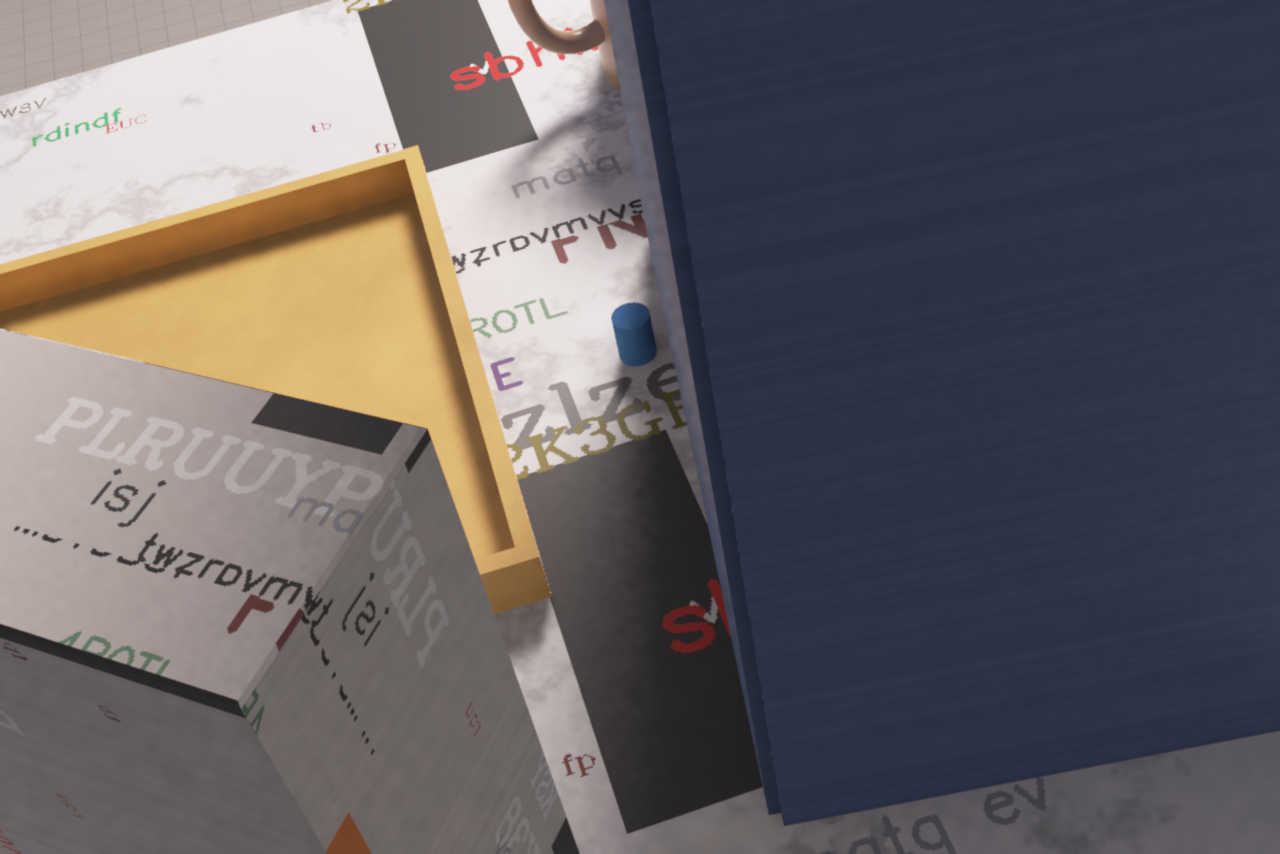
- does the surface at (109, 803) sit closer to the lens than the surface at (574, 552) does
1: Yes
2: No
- 1
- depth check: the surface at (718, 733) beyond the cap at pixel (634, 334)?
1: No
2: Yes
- 1
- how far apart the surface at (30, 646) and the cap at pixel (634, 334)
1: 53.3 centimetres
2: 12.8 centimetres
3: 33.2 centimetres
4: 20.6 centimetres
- 3
